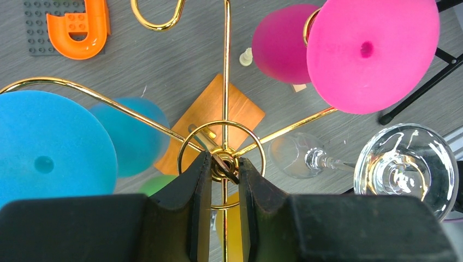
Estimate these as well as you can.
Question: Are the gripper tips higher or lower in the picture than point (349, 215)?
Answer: higher

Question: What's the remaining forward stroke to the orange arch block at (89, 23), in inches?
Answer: 12.9 in

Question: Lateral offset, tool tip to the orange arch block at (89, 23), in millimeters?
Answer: left 245 mm

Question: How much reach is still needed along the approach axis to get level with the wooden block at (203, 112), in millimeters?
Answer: 233 mm

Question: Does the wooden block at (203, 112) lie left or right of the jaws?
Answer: left

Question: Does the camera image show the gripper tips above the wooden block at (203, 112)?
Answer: no

